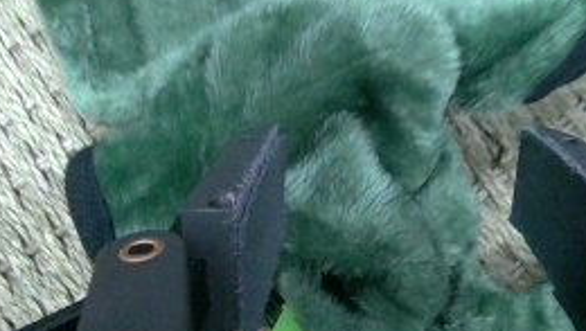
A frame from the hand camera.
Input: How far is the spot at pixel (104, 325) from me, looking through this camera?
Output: From the lens, the spot at pixel (104, 325) is about 5.7 cm away.
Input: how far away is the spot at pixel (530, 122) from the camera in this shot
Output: From the viewpoint of this photo, the spot at pixel (530, 122) is 16.8 cm away.
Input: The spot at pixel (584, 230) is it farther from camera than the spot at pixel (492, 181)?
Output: No.
